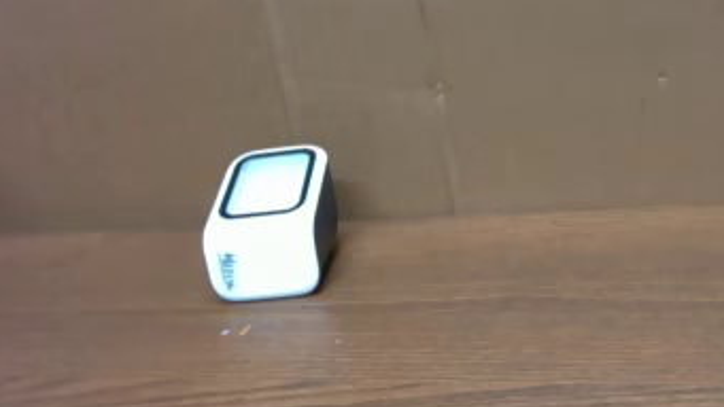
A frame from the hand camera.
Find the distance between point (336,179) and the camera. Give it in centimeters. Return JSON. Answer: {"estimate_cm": 68.8}
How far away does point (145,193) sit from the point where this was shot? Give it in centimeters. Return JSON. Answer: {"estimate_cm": 78.1}
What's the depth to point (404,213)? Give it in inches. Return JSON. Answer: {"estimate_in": 26.6}
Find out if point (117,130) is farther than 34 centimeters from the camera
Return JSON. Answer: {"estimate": true}
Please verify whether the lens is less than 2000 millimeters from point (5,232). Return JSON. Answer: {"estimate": true}
